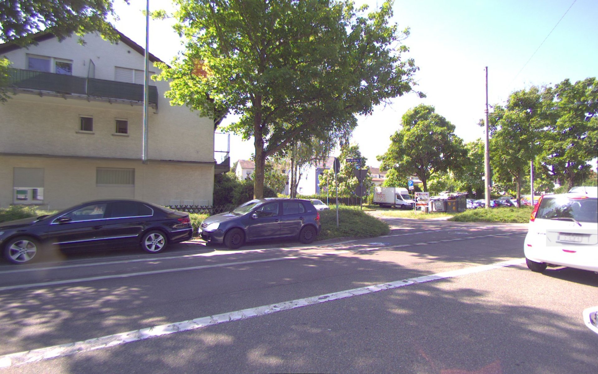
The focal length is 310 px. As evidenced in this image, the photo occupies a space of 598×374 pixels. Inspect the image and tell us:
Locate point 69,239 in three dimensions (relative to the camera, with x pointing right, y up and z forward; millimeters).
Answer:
(-5599, -1179, 7425)

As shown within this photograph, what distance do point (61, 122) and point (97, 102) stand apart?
2.00m

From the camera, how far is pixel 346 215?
14.2m

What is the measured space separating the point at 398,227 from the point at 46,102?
1851cm

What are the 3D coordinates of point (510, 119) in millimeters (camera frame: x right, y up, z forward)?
(15801, 5095, 23231)

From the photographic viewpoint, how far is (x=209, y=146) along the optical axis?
18349 mm

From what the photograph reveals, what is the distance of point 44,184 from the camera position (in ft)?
50.3

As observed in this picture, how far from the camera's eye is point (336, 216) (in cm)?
1355

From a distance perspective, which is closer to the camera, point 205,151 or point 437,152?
point 205,151

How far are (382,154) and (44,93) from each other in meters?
24.6

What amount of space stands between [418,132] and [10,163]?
86.4ft

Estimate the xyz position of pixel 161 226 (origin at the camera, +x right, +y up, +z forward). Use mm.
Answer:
(-3810, -987, 8381)

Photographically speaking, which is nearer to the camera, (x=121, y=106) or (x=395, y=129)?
(x=121, y=106)

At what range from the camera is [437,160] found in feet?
97.9

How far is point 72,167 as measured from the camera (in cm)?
1583

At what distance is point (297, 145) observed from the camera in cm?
1894

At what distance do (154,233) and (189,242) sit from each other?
145cm

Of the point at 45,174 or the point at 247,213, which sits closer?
the point at 247,213

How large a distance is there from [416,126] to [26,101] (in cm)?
2616

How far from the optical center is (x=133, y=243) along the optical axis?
8043 millimetres

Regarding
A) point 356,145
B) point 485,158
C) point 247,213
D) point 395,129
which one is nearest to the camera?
point 247,213

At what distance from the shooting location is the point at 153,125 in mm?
17201

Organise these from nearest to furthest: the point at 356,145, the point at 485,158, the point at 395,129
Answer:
the point at 485,158
the point at 395,129
the point at 356,145
